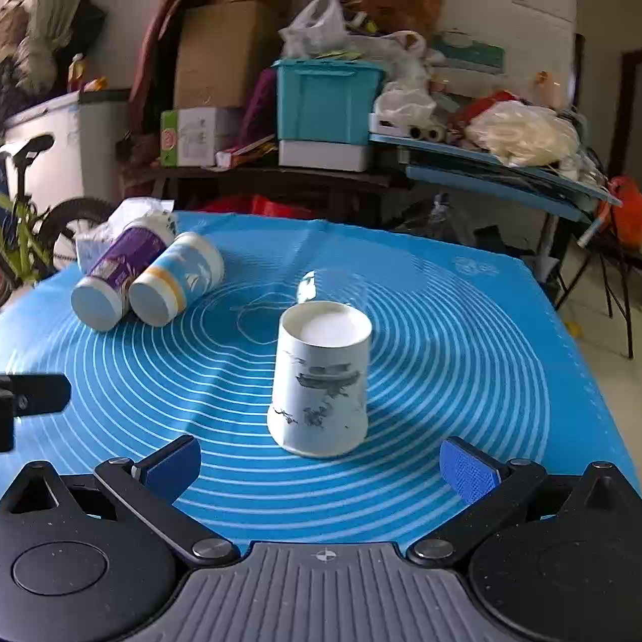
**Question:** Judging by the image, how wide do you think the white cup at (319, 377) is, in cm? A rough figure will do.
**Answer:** Roughly 5 centimetres

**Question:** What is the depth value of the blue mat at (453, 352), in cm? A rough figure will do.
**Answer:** Roughly 33 centimetres

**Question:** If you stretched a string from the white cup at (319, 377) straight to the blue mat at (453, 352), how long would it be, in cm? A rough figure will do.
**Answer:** Roughly 18 centimetres

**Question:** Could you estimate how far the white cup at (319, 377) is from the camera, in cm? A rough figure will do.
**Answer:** Roughly 20 centimetres

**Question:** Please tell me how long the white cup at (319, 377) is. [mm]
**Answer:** Roughly 95 millimetres

